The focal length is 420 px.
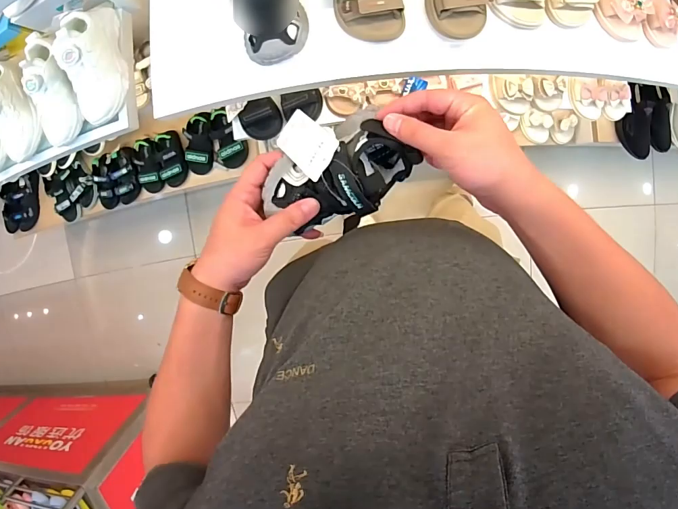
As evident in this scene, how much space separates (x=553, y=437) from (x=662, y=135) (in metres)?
1.263

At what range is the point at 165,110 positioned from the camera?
51.3 cm

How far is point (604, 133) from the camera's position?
3.321 ft

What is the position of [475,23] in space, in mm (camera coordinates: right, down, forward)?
(164, -298, 449)

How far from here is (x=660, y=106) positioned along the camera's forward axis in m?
0.906

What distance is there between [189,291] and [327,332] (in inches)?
6.71

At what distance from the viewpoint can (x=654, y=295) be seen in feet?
0.897

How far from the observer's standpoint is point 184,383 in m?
0.365

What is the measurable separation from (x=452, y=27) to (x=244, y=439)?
486 mm

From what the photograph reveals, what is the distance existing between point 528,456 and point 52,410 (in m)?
1.805

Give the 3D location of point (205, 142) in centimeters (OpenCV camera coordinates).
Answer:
(-37.2, -31.2, 108.2)

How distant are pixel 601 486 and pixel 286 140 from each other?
38.1 centimetres

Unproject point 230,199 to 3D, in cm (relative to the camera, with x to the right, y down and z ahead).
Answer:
(-10.7, -5.4, 39.4)

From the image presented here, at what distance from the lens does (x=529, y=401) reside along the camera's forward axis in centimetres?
19.3

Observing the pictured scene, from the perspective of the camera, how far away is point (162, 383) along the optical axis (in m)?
0.370

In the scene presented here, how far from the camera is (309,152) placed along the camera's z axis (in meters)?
0.372

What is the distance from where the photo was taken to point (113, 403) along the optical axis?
139.7 centimetres
